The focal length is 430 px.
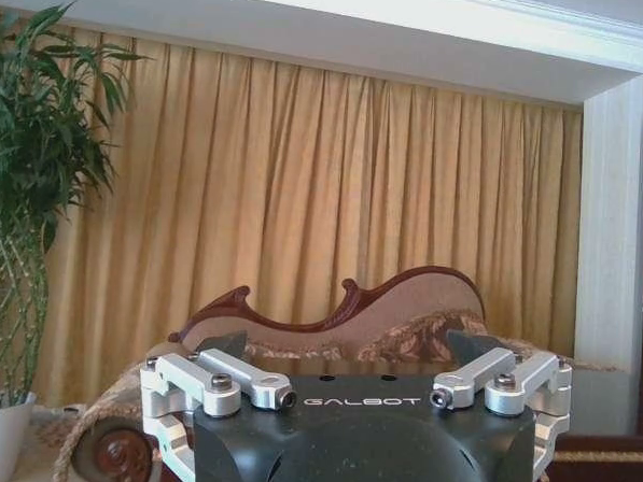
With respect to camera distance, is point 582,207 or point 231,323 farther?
point 582,207

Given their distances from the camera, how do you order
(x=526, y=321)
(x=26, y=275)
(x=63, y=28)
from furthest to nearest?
(x=526, y=321)
(x=63, y=28)
(x=26, y=275)

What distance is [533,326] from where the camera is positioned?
3091mm

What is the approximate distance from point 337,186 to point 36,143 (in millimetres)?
1670

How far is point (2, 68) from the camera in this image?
1.84 meters

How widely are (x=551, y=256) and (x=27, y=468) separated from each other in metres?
3.41

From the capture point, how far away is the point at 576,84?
2576mm

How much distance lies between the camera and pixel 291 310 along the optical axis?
9.008ft

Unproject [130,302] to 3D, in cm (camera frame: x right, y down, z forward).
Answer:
(-115.6, 37.6, 258.3)

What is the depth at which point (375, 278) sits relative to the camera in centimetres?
287.8

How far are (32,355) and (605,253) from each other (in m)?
3.09

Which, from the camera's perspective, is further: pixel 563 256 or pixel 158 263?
pixel 563 256

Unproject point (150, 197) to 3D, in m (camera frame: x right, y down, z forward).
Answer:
(-1.053, -0.269, 2.618)

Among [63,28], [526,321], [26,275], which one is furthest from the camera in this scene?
[526,321]

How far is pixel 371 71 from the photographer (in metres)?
2.83

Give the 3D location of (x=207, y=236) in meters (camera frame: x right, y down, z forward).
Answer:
(-0.718, -0.031, 2.681)

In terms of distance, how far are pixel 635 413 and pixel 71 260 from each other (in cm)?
267.7

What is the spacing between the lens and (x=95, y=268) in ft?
8.30

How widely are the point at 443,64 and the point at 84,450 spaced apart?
250.9 cm

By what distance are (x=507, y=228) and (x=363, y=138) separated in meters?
1.25

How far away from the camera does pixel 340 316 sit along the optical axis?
7.406 ft

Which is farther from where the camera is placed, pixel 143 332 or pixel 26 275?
pixel 143 332

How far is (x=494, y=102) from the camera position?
3.12m
